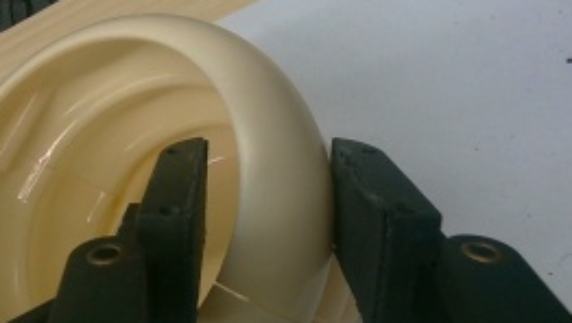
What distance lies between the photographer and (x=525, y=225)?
0.533ft

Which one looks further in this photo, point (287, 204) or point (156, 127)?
point (156, 127)

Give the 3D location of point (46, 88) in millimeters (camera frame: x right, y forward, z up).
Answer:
(-65, 122, 20)

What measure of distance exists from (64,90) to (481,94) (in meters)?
0.142

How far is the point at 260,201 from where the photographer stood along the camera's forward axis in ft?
0.276

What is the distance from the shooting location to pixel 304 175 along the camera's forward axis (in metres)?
0.088

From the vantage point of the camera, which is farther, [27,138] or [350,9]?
[350,9]

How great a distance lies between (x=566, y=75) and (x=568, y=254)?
62 mm

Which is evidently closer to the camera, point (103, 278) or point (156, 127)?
point (103, 278)

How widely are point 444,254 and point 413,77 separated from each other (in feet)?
0.424

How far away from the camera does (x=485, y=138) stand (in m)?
0.175

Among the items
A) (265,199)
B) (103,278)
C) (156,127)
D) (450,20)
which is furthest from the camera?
(450,20)

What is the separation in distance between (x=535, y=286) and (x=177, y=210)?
0.049m

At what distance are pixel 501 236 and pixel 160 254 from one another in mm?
130

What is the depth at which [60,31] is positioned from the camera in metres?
0.290

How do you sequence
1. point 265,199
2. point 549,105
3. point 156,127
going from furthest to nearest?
point 549,105, point 156,127, point 265,199

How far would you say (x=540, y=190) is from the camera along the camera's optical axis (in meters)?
0.165

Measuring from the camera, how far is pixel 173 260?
6.8 centimetres

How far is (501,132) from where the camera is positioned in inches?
6.85

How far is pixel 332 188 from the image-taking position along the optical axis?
0.093m

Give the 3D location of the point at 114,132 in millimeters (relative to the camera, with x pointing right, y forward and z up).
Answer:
(-54, 143, 9)

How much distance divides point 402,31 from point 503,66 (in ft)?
0.129

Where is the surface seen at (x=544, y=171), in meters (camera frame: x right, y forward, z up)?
(0.084, 0.166, -0.003)
